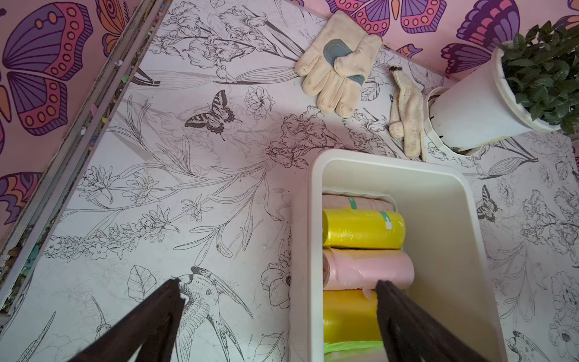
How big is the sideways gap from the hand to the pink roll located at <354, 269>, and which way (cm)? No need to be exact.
Right: 9 cm.
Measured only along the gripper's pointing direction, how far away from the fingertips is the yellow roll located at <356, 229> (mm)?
Approx. 146 mm.
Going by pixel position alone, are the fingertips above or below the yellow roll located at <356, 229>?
Below.
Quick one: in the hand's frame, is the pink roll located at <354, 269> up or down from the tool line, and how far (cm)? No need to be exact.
Down: 11 cm.
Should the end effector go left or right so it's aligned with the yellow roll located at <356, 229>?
Right.
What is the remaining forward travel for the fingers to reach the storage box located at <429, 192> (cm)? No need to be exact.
Approx. 18 cm.
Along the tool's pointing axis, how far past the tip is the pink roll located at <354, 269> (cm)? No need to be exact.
Approx. 11 cm.
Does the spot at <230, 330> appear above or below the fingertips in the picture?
Below.
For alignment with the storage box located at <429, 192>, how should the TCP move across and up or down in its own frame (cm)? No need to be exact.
Right: 21 cm / down: 6 cm.
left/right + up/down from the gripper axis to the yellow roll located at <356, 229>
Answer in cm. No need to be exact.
Right: 10 cm / down: 9 cm.
